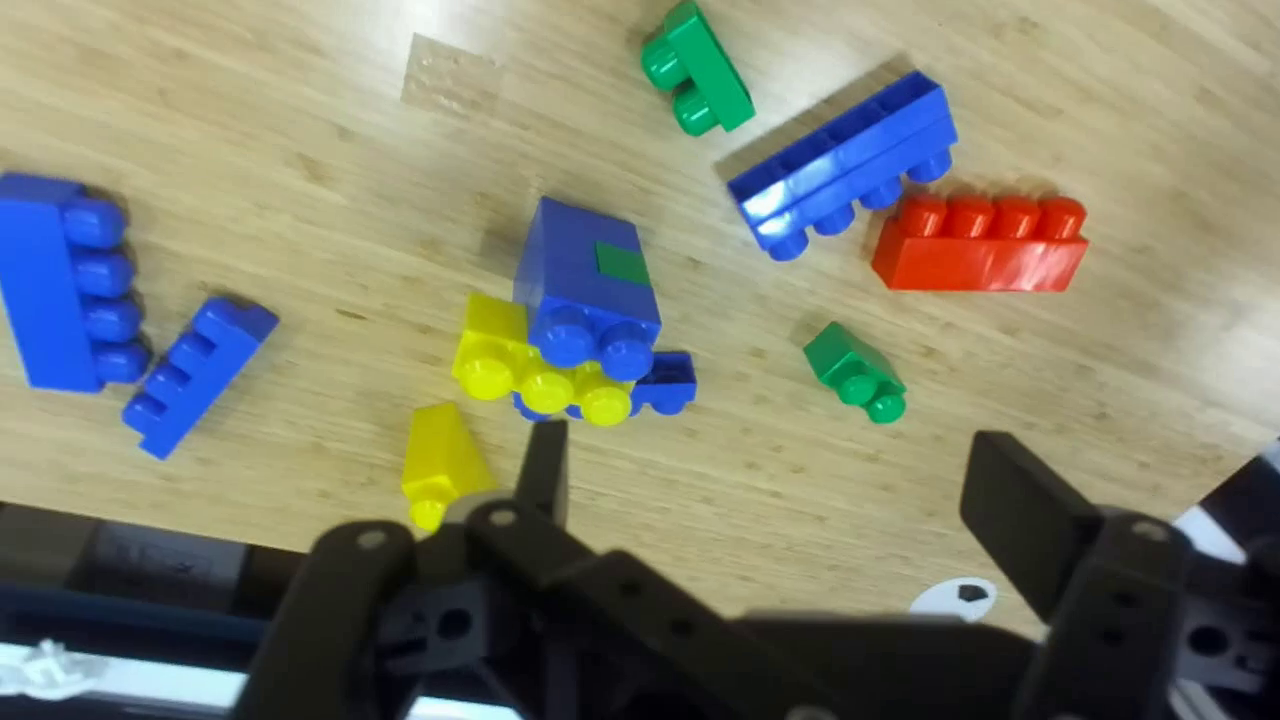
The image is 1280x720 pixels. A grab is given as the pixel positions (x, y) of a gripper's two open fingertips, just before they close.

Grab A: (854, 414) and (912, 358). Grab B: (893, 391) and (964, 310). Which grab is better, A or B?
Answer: A

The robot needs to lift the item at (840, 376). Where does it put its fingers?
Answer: [[827, 411], [890, 326]]

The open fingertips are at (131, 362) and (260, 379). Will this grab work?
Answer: No

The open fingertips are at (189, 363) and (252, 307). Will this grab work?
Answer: No

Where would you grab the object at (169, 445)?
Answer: [[156, 331], [246, 384]]

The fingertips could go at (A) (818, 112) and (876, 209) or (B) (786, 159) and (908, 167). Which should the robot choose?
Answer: A

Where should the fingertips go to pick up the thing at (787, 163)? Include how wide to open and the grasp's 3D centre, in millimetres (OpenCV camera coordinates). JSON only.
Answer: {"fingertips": [[817, 117], [857, 216]], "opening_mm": 75, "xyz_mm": [122, -119, 448]}

